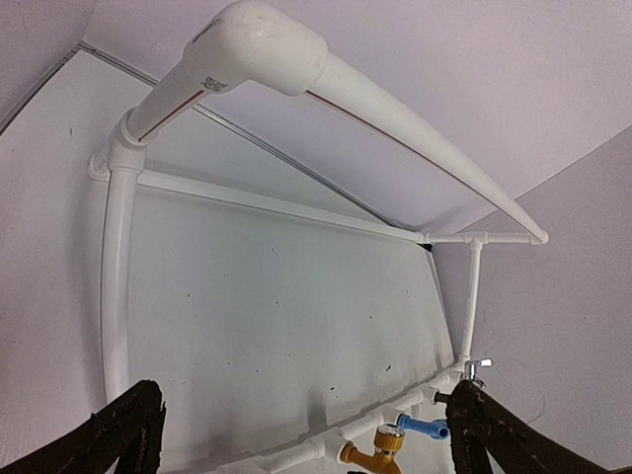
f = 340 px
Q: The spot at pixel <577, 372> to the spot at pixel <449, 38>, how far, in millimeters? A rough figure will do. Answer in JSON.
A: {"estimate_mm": 820}
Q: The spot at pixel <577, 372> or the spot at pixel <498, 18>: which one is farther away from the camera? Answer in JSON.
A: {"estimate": "spot at pixel <577, 372>"}
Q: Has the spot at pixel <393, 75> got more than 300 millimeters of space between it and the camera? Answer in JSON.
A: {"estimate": true}
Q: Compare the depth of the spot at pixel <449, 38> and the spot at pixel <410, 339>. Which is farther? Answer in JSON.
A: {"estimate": "spot at pixel <410, 339>"}
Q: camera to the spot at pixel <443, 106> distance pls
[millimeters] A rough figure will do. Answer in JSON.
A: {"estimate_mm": 668}
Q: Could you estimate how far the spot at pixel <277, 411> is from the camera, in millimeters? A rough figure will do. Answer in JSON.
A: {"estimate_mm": 432}
